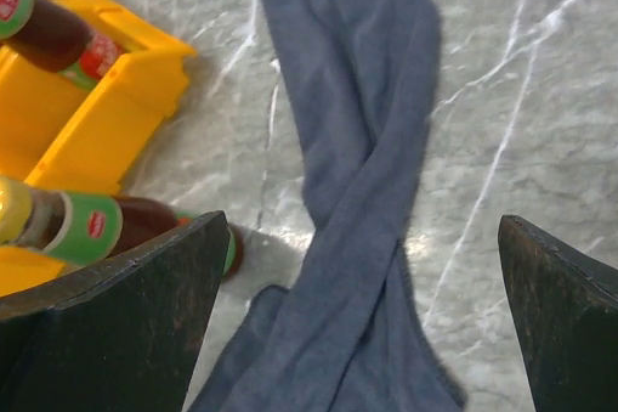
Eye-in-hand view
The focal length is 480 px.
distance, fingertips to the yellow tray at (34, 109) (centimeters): 43.2
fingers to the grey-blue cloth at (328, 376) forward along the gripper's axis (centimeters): 1.5
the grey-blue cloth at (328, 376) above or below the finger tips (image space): below
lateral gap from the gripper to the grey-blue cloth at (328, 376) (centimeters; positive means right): -2.7
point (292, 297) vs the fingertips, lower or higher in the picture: lower
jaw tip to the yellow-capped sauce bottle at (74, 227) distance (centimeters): 17.5
